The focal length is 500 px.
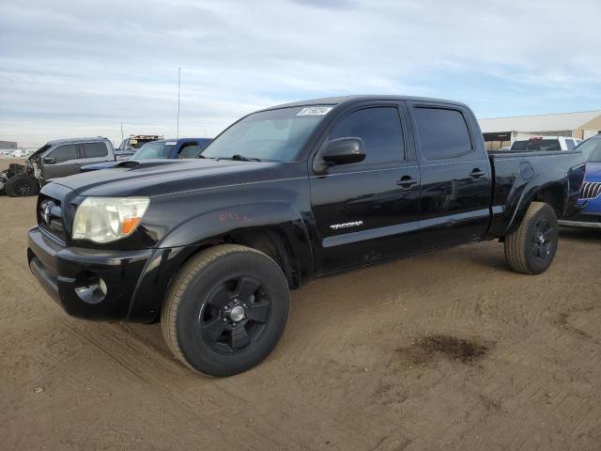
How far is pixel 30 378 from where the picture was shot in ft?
10.3

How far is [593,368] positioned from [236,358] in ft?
7.48

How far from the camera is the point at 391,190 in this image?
390 cm

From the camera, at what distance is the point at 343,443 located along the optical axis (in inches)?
96.2

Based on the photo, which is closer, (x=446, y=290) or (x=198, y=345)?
(x=198, y=345)

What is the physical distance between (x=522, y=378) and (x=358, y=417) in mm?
1137

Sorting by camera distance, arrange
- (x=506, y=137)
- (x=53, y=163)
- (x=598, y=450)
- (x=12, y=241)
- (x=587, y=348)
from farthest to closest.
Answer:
1. (x=506, y=137)
2. (x=53, y=163)
3. (x=12, y=241)
4. (x=587, y=348)
5. (x=598, y=450)

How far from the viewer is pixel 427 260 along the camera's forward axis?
5980 mm

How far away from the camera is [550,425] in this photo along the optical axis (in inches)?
101

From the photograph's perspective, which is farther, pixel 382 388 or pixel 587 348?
pixel 587 348

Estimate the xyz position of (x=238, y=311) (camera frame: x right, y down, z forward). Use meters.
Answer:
(-0.38, 0.54, 3.11)

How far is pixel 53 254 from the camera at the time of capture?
299 centimetres

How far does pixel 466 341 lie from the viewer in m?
3.64

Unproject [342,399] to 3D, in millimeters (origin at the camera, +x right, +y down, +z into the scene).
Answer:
(239, 996, 2846)

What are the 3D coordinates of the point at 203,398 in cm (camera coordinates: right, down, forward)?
(-56, 101, 289)

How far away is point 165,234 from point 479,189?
3018 mm

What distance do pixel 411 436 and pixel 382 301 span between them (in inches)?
83.6

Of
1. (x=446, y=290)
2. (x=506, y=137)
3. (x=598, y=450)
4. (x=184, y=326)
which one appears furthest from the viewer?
(x=506, y=137)

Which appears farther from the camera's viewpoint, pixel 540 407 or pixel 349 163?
pixel 349 163

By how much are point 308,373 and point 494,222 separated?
2641 mm

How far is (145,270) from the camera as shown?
9.23 feet

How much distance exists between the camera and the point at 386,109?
13.5ft

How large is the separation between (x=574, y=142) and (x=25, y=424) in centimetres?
1536
